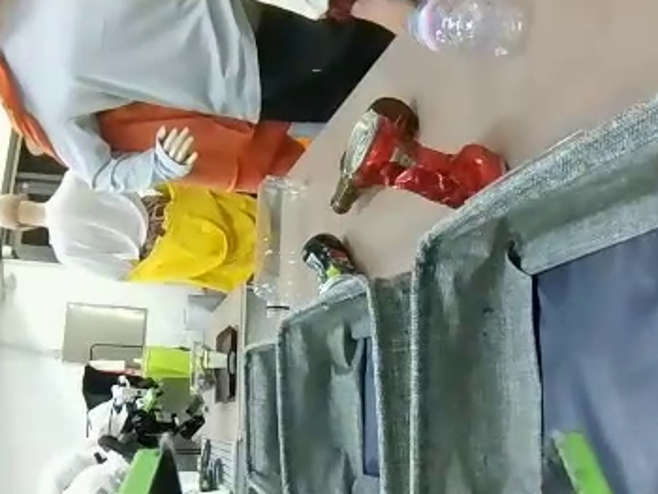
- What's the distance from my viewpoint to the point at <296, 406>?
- ~76 centimeters
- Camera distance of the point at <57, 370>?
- ~512 centimeters
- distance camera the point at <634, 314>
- ~36 centimeters
